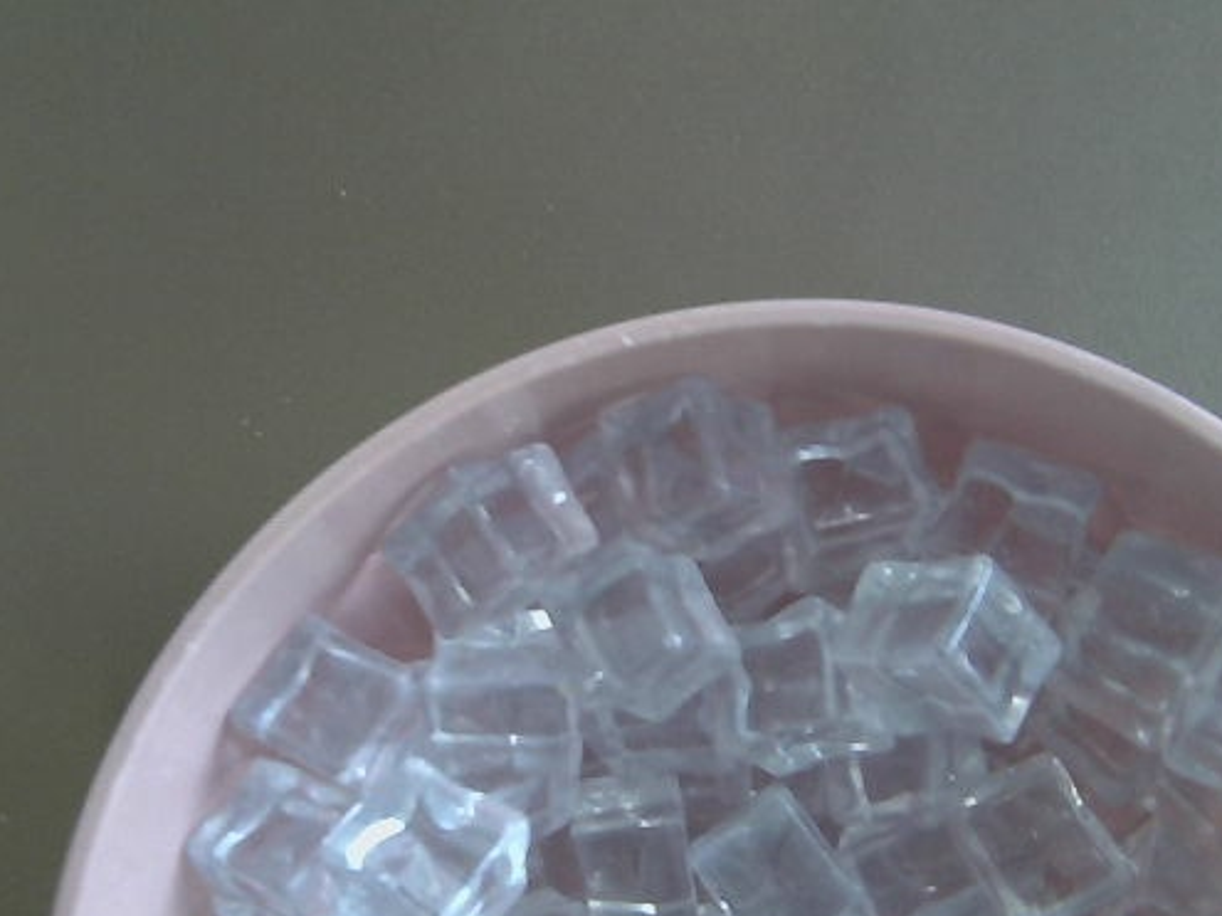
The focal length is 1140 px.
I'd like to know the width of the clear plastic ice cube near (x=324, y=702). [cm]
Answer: I'd say 2.6 cm.
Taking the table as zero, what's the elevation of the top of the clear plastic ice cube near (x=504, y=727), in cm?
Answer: It reaches 6.4 cm.
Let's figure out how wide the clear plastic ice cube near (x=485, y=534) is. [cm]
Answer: I'd put it at 3.0 cm.
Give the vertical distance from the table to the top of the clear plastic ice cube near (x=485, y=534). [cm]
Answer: It reaches 7.1 cm.
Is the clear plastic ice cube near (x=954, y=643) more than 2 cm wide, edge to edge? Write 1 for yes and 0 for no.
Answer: 1
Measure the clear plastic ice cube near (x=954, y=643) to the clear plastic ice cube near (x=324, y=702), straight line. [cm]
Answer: Looks like 9.8 cm.
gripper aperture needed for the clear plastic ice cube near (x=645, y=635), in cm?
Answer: It's about 2.4 cm across.
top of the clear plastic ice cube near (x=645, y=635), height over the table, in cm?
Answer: It reaches 6.5 cm.
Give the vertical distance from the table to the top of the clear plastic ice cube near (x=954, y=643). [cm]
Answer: Its top is 7.3 cm up.
